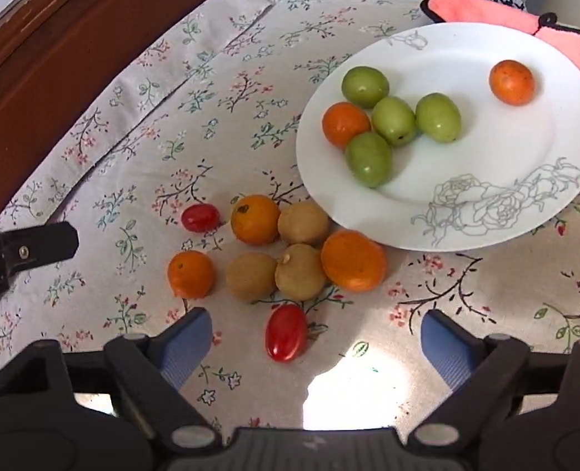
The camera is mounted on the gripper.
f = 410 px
The floral cloth at (570,289) sits 17.6 centimetres from the camera.
Looking at the spot at (200,161) and the spot at (471,409), the one further back is the spot at (200,161).
Measured in 3D, the distance from the spot at (200,161) to the floral cloth at (570,289) is 27.3 centimetres.
Along the camera's viewing axis, the spot at (18,140) is 34.3 centimetres out.
Taking the spot at (361,218) as the reference, the spot at (108,3) is farther away by 13.3 centimetres.
Between the spot at (181,119) and the spot at (296,148), the object deeper in the scene is the spot at (181,119).
The estimated distance from the spot at (18,140) to the spot at (471,409) is 43.3 centimetres.
